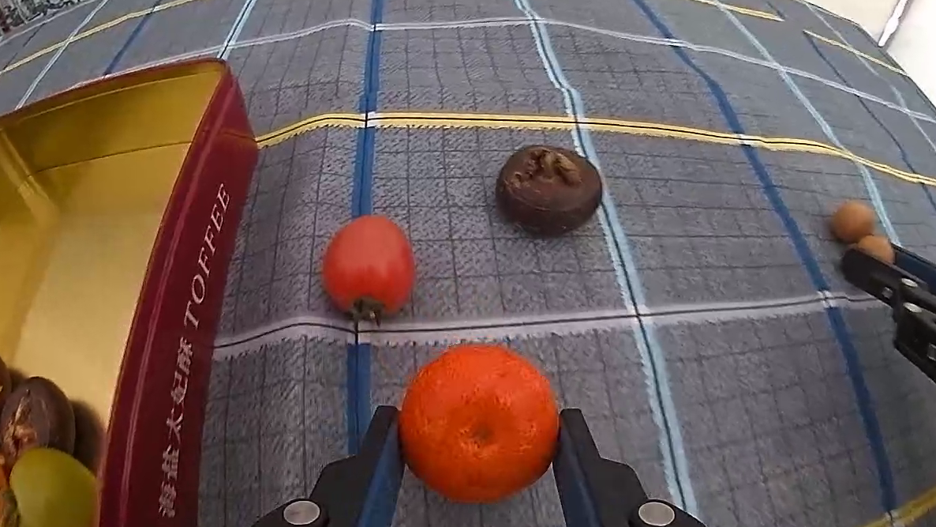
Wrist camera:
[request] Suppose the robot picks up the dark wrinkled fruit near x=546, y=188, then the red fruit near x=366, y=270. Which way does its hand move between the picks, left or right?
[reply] left
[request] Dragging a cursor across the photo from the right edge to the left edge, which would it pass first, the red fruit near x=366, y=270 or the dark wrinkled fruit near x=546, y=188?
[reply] the dark wrinkled fruit
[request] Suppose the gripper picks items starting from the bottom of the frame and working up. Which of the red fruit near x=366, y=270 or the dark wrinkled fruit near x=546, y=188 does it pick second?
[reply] the dark wrinkled fruit
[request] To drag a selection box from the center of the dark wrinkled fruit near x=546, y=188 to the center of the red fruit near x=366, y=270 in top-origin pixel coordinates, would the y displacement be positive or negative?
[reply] positive
